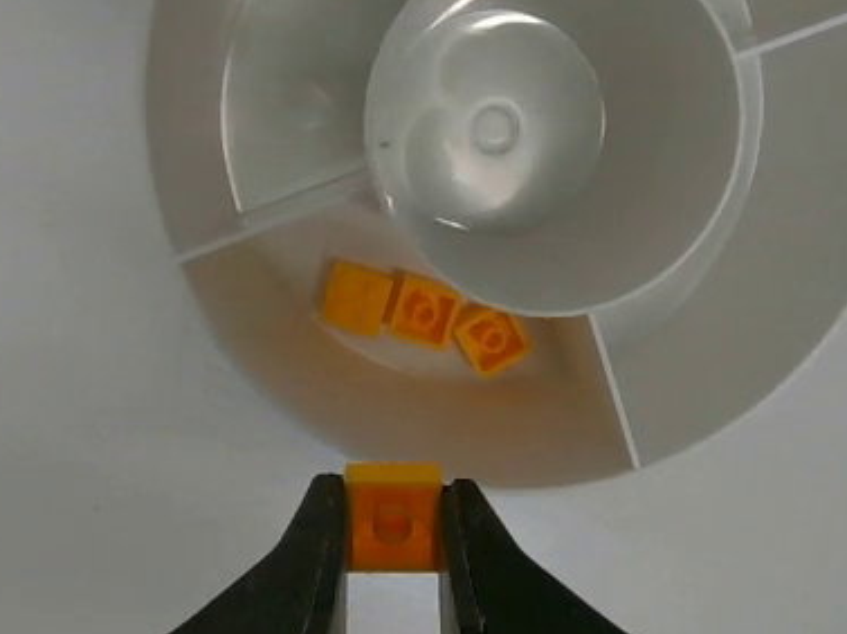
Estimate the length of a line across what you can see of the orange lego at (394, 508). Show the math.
Physical size ≈ 1.6 cm
Edges: (394, 464), (394, 569)
Apparent size = 569 - 464 = 105 px
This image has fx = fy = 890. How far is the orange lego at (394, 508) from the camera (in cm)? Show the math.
Distance = focal length · physical size / apparent size = 890 · 1.6 / 105 = 13.6 cm
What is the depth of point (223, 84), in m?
0.229
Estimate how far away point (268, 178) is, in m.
0.241
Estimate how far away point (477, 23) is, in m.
0.229
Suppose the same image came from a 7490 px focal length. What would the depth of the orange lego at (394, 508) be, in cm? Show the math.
Distance = focal length · physical size / apparent size = 7490 · 1.6 / 105 = 114.1 cm
